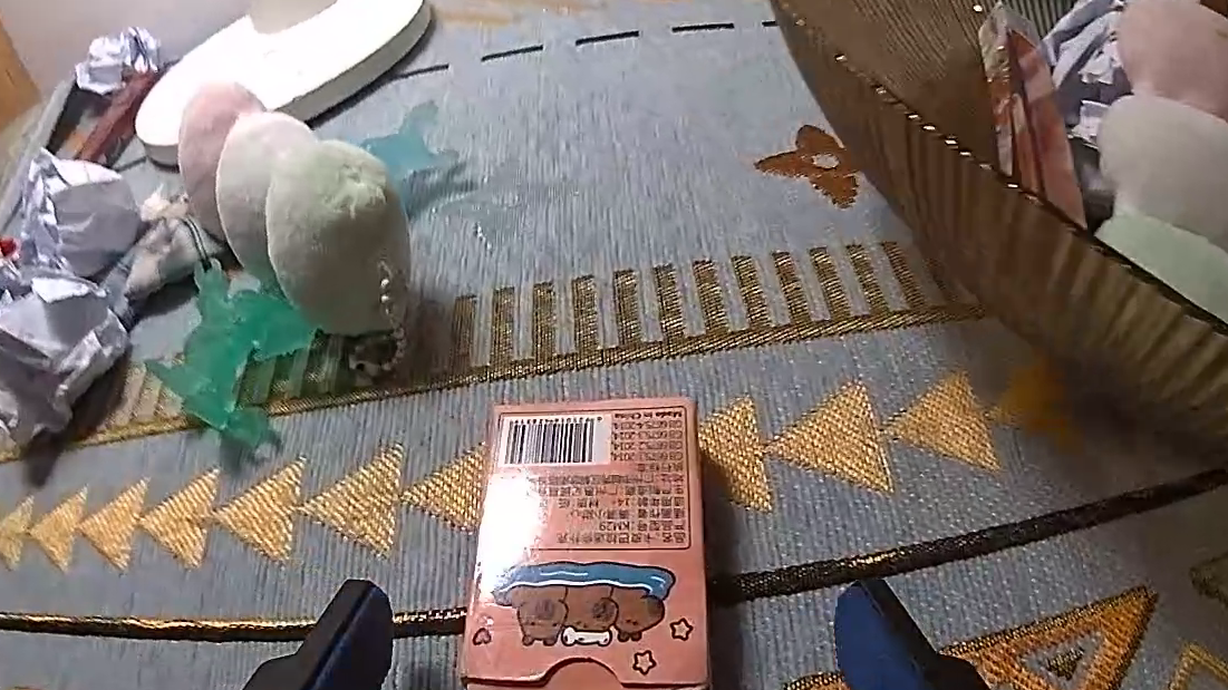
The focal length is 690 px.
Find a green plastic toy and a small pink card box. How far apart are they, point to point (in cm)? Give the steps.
Green plastic toy: pixel (232, 341), depth: about 16.1 cm
Small pink card box: pixel (590, 554), depth: about 11.4 cm
Difference across the image: about 10.5 cm
Depth difference = 16.1 - 11.4 = 4.7 cm
Total distance = sqrt(difference across the image^2 + depth difference^2) = sqrt(10.5^2 + 4.7^2) = 11.5 cm
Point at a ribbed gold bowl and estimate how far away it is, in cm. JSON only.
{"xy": [993, 174], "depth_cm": 8.1}
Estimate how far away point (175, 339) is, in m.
0.189
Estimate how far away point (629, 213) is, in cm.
19.1
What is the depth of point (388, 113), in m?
0.243
